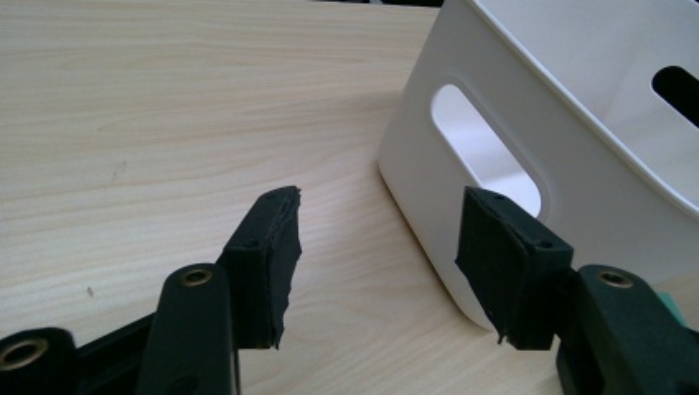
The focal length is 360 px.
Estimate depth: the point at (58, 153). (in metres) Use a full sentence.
From the lens, the point at (58, 153) is about 0.224 m away.
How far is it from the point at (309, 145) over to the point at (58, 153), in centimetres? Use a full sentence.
Measured in 3D, the distance from the point at (309, 145) to the point at (58, 153) is 16.4 cm.
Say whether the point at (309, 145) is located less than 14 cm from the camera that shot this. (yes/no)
No
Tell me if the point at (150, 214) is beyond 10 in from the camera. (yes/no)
No
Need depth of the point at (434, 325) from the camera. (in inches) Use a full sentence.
Along the camera's viewing axis, the point at (434, 325) is 9.0 in out.
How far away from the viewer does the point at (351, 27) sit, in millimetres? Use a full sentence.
The point at (351, 27) lies at roughly 410 mm from the camera.
